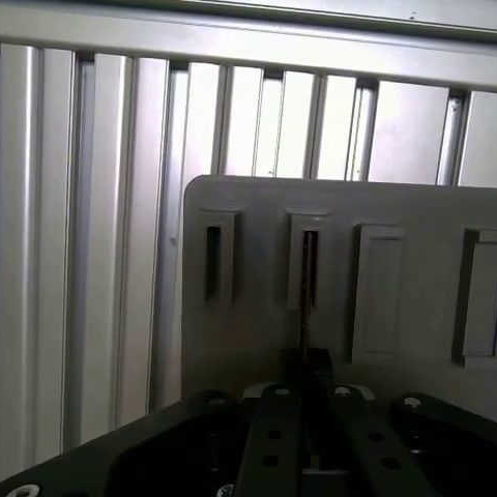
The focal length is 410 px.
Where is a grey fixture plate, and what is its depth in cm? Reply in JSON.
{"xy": [414, 207], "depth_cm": 16.7}
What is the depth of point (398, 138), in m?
0.173
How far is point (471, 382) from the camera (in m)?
0.178
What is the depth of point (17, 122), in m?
0.173
